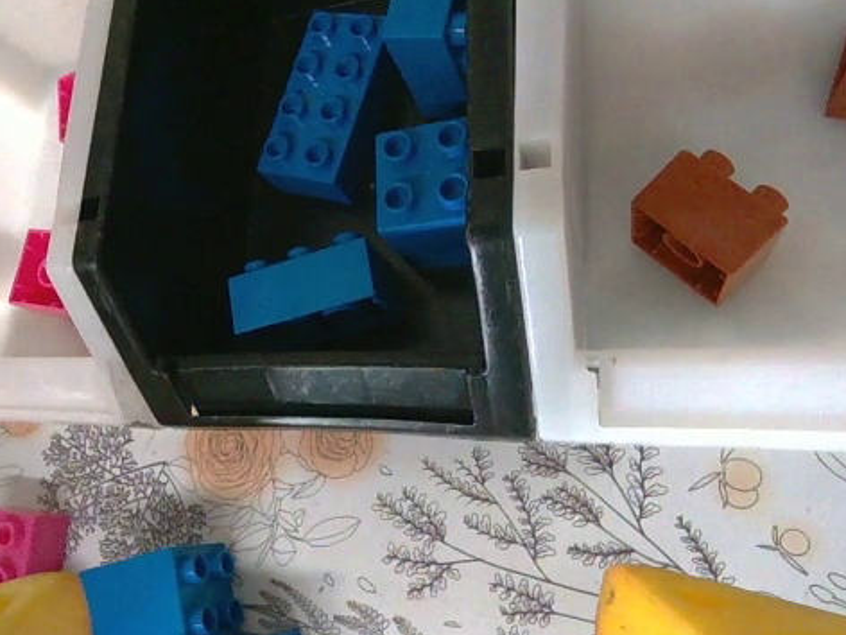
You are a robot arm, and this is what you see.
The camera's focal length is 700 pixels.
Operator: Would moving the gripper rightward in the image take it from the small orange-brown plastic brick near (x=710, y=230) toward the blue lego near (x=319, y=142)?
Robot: no
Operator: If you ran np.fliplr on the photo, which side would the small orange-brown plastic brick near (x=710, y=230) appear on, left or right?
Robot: left
